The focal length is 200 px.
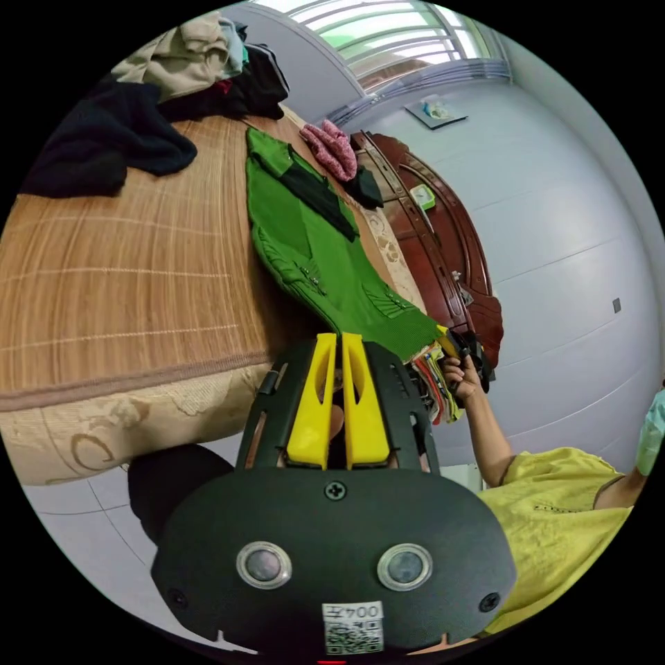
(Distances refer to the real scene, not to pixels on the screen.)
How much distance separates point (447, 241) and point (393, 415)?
145.1 centimetres

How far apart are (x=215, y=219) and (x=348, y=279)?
34.8cm

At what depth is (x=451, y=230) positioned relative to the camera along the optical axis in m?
1.083

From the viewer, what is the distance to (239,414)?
193 mm

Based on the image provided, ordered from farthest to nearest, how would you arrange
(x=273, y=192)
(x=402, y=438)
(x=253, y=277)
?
1. (x=273, y=192)
2. (x=253, y=277)
3. (x=402, y=438)

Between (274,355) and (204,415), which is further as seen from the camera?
(274,355)

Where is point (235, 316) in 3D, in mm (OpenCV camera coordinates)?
(-114, -26, 208)

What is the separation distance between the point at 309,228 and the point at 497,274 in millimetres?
1308

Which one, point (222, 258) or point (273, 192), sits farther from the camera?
point (273, 192)

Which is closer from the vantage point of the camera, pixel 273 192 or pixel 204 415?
pixel 204 415

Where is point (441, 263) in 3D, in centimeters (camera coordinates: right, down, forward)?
(65.3, -46.2, 104.1)

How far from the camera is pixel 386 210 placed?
44.41 inches

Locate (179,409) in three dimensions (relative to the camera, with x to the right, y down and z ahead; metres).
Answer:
(-0.142, 0.064, 0.137)

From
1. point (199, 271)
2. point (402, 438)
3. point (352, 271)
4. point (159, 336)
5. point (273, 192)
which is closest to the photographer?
point (402, 438)

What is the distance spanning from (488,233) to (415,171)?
74.3 centimetres

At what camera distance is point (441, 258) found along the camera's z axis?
1.042 metres

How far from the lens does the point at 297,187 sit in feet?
1.404

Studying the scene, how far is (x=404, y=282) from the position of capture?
1.024m

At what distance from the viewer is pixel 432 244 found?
1057 mm

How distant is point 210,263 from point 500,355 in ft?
5.100

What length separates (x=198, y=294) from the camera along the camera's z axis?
7.04 inches

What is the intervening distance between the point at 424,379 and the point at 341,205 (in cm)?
88.8

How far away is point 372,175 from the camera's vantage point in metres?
1.013
